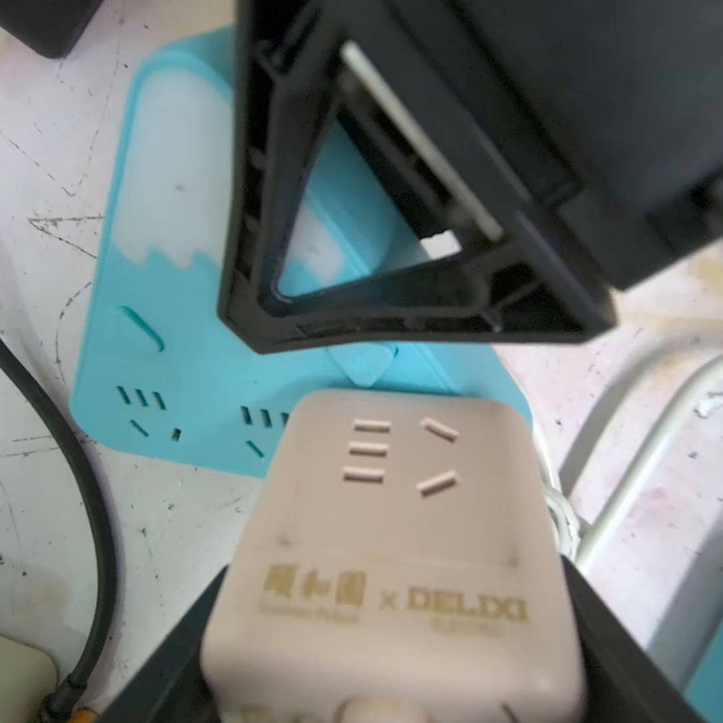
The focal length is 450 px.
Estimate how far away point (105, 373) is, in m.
0.136
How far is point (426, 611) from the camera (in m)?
0.063
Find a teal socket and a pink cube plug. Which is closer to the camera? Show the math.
Teal socket: at (189, 352), depth ≈ 12.5 cm
Pink cube plug: at (384, 531), depth ≈ 7.3 cm
Comparison: 7.3 < 12.5
Closer to the camera: pink cube plug
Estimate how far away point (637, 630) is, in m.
0.179
